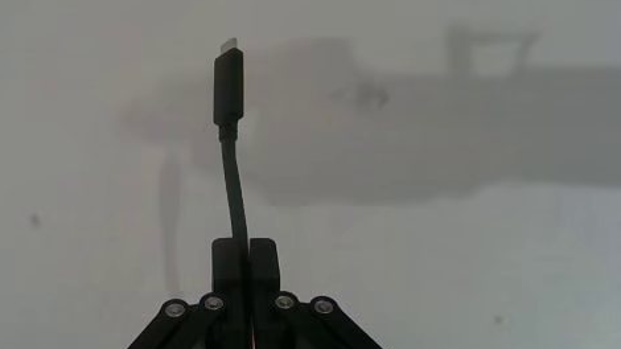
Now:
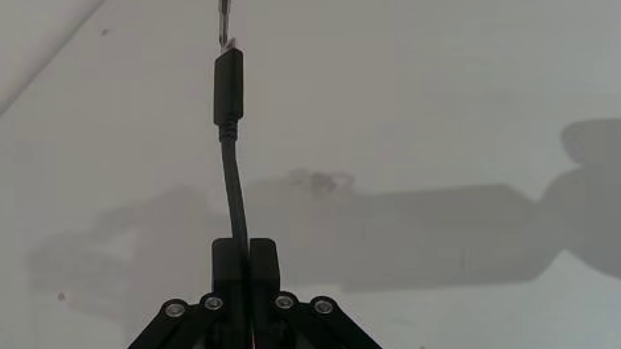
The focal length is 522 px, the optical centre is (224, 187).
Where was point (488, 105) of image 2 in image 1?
out of view
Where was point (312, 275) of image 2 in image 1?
[358, 206]
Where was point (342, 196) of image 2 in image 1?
[402, 105]
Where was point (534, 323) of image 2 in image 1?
out of view
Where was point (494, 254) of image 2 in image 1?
[607, 193]
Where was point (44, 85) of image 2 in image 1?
out of view
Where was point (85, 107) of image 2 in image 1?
out of view
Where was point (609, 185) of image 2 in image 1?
out of view
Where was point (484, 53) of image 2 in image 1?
out of view
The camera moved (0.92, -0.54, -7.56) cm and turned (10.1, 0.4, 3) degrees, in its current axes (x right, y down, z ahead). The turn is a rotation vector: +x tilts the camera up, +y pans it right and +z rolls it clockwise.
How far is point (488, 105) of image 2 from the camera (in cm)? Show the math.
Match in image 1: out of view, so can't triangulate
Estimated depth: about 35.9 cm
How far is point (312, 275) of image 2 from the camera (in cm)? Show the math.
Match in image 1: (358, 206)
Lens distortion: small
Without the rotation = (358, 206) rotated by (-10.1, -0.4, -3) degrees = (360, 292)
Disparity in x = 360 - 312 = 48 px
Pixels from centre = 360 - 224 = 136 px
Depth = (focal length * move right - pixels from centre * move ahead) / disparity = (522 * 0.92 - 136 * (-7.56)) / 48 = (480.24 - (-1028.16)) / 48 = 1508.4 / 48 = 31.4 cm
